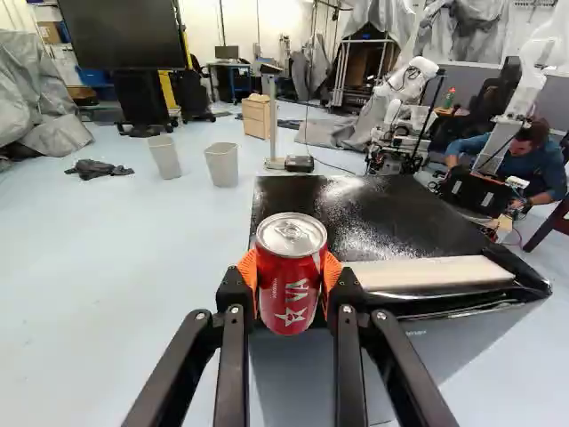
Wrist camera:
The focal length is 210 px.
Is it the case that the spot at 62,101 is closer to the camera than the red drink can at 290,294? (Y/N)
N
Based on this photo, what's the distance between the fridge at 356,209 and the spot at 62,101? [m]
4.239
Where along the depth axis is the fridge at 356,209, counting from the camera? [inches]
19.1
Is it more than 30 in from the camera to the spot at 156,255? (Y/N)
Y
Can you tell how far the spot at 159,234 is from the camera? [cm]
158.5
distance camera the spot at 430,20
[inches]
102.0
